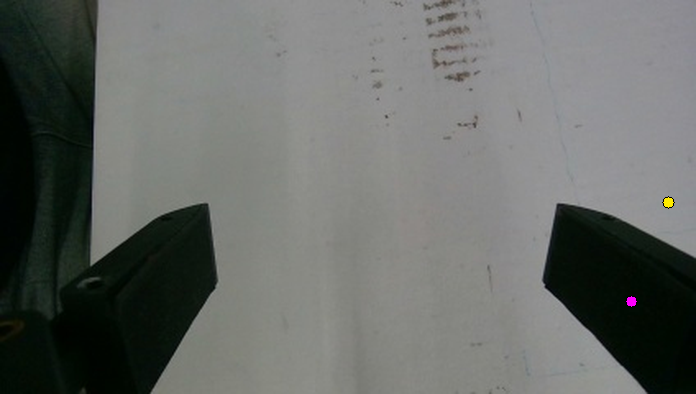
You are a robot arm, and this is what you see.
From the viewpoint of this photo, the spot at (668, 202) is 0.226 m away.
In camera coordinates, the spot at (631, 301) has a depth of 0.070 m.
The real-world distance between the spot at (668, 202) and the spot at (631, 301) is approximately 0.217 m.
